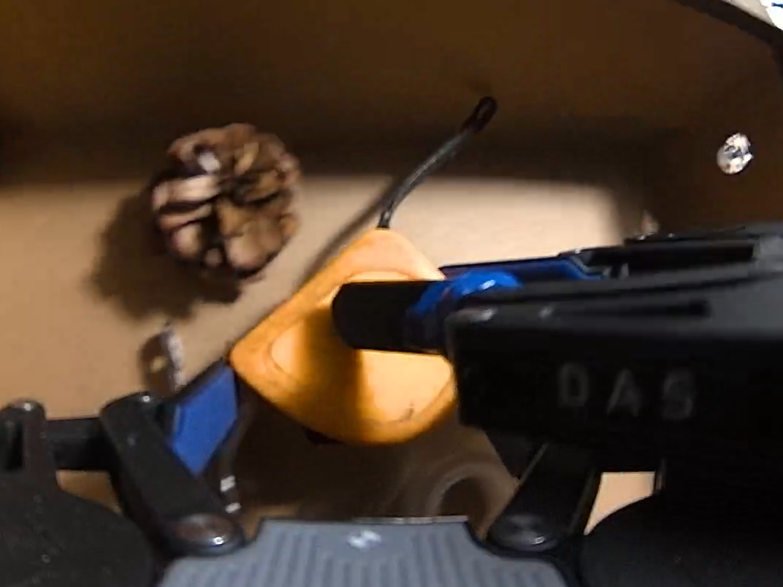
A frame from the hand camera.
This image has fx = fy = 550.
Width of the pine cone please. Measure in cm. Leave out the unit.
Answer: 4.7
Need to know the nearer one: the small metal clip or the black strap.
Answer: small metal clip
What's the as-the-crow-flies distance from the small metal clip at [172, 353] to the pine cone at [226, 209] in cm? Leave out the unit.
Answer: 5.3
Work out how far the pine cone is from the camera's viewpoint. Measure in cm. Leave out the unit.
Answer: 15.8
